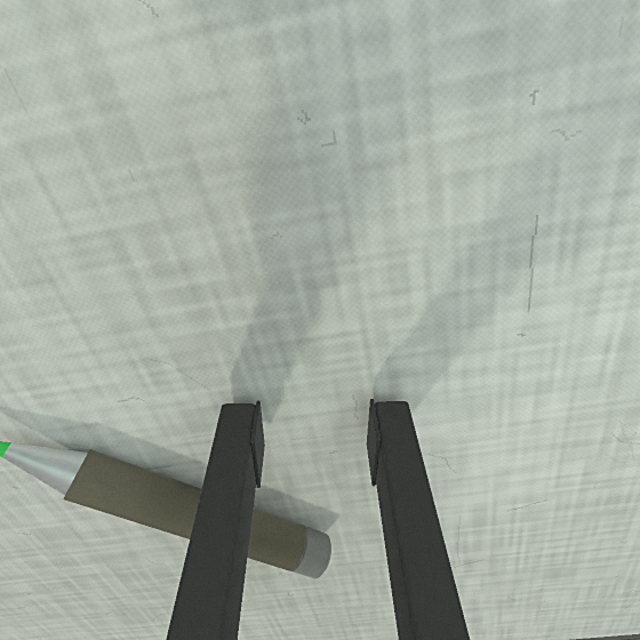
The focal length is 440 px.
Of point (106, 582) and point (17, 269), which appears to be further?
point (106, 582)

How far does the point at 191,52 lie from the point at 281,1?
0.019m

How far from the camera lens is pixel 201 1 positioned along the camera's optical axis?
79mm

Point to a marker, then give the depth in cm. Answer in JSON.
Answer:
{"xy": [164, 503], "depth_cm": 14.0}

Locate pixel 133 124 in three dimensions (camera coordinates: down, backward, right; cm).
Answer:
(-4.0, -9.0, -3.8)

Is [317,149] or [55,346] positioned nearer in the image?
[317,149]

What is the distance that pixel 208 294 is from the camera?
112mm

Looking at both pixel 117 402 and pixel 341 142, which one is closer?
pixel 341 142

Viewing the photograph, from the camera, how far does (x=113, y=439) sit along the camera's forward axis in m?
0.142

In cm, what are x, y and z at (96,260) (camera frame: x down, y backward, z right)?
(-1.5, -10.7, -5.4)

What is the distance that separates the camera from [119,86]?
0.282ft

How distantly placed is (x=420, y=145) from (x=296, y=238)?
34 mm

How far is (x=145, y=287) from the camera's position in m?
0.111

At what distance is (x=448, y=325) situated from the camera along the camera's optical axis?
11.8 cm

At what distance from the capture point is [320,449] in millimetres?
145

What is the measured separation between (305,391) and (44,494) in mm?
107

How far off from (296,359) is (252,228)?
40 mm

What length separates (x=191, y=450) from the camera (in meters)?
0.145
